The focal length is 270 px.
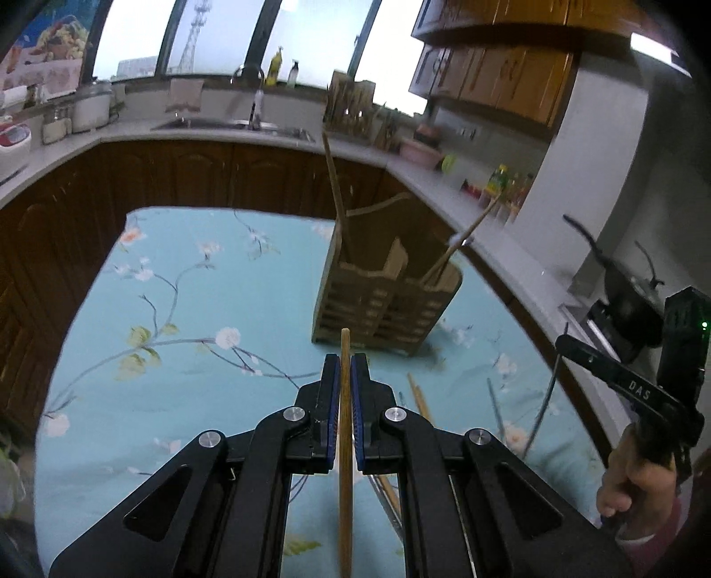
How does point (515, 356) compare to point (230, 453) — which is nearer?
point (230, 453)

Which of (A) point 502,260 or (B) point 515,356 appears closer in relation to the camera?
(B) point 515,356

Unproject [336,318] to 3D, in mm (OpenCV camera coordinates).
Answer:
(-6, 30, 315)

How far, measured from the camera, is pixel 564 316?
0.502 metres

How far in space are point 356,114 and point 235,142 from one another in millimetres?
739

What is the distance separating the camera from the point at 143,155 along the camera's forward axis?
888 millimetres

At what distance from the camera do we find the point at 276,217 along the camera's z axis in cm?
55.9

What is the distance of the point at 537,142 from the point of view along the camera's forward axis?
923 mm

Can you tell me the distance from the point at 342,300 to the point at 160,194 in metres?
1.229

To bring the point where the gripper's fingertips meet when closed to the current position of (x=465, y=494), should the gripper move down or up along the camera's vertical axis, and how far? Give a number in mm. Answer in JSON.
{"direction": "down", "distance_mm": 17}

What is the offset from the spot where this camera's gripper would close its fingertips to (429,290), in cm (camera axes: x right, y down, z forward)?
(9.5, -3.7, 16.0)

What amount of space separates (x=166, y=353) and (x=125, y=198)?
4.082 feet

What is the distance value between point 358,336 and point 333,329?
0.109 ft

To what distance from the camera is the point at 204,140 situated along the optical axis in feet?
3.118

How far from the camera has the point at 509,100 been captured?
0.765m

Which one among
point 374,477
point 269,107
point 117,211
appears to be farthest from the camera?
point 269,107

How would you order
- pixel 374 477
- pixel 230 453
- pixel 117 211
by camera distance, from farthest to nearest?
pixel 117 211
pixel 374 477
pixel 230 453

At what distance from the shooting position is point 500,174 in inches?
43.27

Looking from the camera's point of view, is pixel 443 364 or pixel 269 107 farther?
pixel 269 107

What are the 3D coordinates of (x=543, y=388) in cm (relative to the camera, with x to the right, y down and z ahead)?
(36.4, 17.5, 37.4)

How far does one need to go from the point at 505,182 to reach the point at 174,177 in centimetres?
157.0

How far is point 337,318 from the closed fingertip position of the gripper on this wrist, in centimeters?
18.4

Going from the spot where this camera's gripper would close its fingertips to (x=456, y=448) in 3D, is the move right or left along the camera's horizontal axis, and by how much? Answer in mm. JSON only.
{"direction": "right", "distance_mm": 32}

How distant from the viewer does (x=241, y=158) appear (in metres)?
1.060

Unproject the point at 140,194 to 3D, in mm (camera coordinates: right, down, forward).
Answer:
(-969, -469, 997)

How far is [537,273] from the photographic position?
66.8cm

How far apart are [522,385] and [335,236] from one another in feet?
1.269
